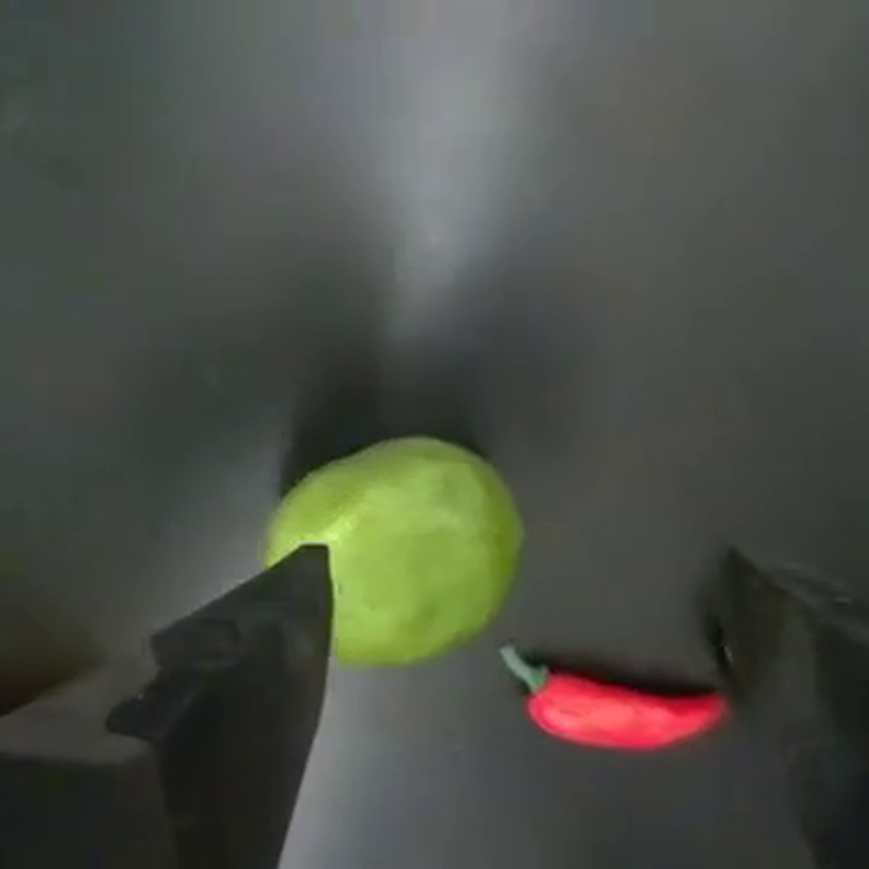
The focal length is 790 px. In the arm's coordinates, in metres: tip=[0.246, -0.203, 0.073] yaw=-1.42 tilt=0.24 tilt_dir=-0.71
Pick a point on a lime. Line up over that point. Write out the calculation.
Lime: at (397, 544)
Spot straight below the gripper: (477, 504)
Error right in the image ~ -0.015 m
Error up in the image ~ -0.006 m
Image right, in the arm's axes = (cos(yaw), sin(yaw)) = (cos(-1.42), sin(-1.42)) = (0.150, -0.989)
Image up, in the arm's axes = (-sin(yaw), cos(yaw)) = (0.989, 0.150)
Move = error right * image right + error up * image up = -0.015 * (0.150, -0.989) + (-0.006) * (0.989, 0.150) = (-0.008, 0.014) m
Goal = tip + move = (0.246, -0.203) + (-0.008, 0.014) = (0.238, -0.189) m
Distance to move = sqrt((-0.008)**2 + 0.014**2) = 0.016 m
Lined up already (within 0.02 m)? 0.016 < 0.02, so yes
